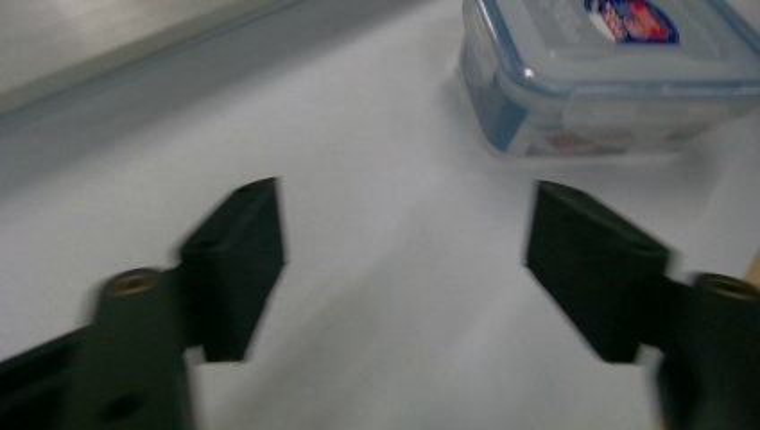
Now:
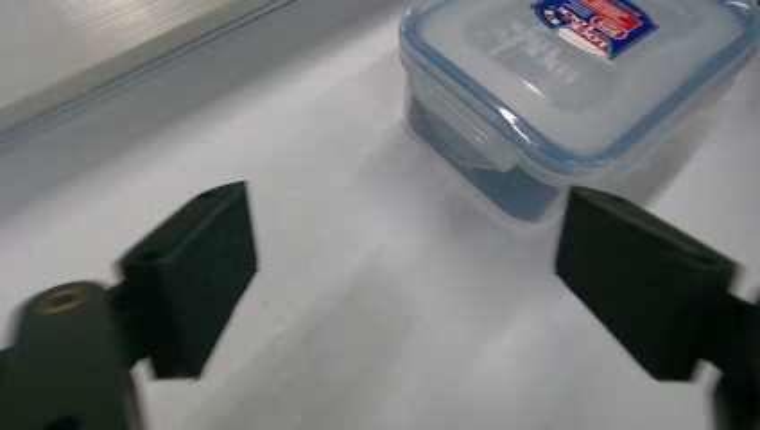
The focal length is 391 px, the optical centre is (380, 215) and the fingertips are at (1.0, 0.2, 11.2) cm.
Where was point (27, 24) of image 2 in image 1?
[23, 18]
